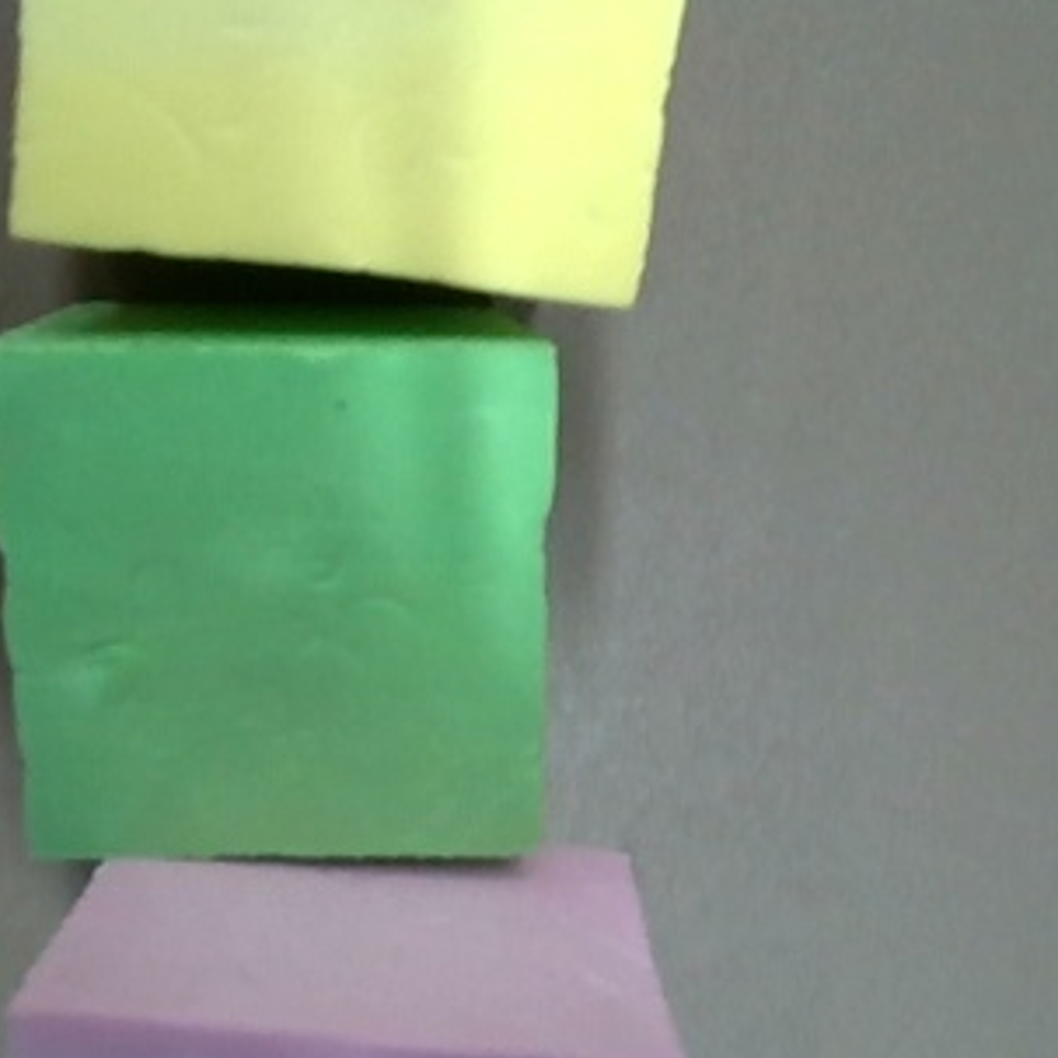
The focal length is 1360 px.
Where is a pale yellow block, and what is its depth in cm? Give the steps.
Position in the image: (350, 22)
Endpoints: (21, 9), (673, 41)
Apparent span = sqrt((673 - 21)^2 + (41 - 9)^2) = 653 px
Real span ≈ 6.2 cm
Distance from the camera = focal length * real span / apparent span = 1360 * 6.2 / 653 = 12.9 cm
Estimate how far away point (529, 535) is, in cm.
14.3
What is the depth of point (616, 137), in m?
0.132
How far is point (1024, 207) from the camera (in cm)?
19.5
